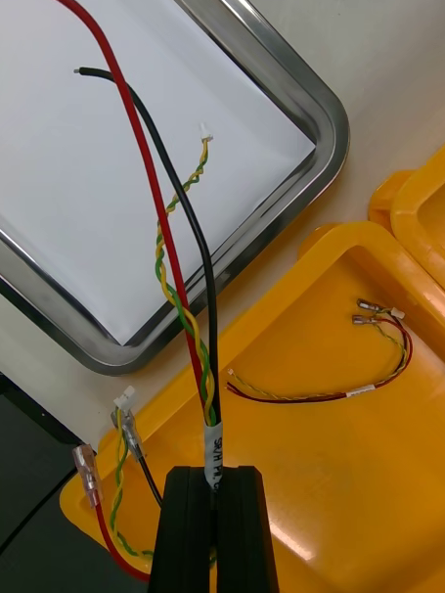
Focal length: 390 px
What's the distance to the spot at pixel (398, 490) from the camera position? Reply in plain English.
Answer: The distance from the camera to the spot at pixel (398, 490) is 34.7 cm.
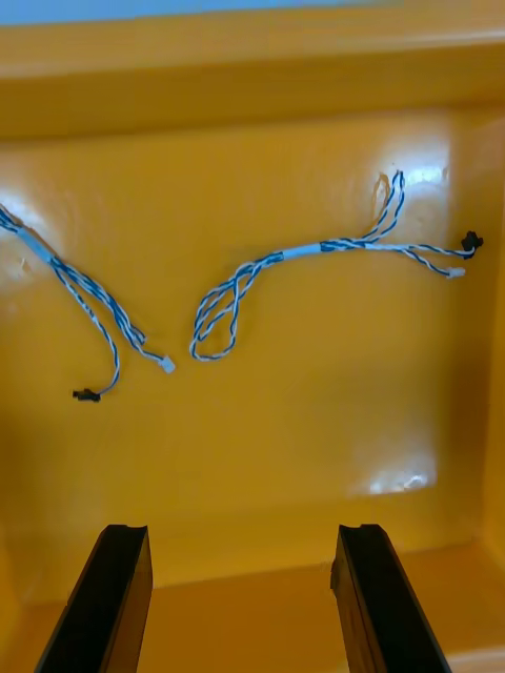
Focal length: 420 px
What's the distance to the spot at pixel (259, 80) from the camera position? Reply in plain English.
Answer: The distance from the camera to the spot at pixel (259, 80) is 15.6 cm.
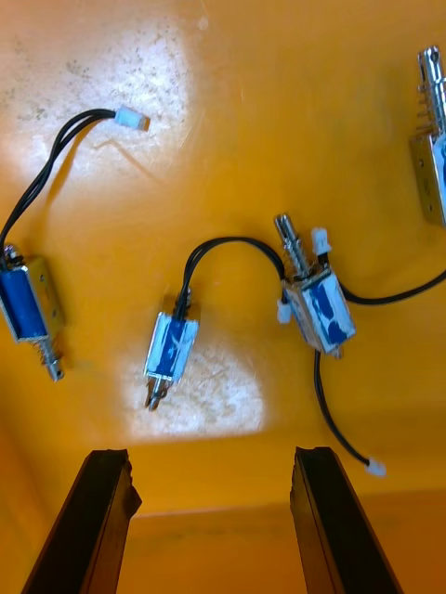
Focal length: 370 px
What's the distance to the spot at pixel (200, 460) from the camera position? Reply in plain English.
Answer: The distance from the camera to the spot at pixel (200, 460) is 18.0 cm.
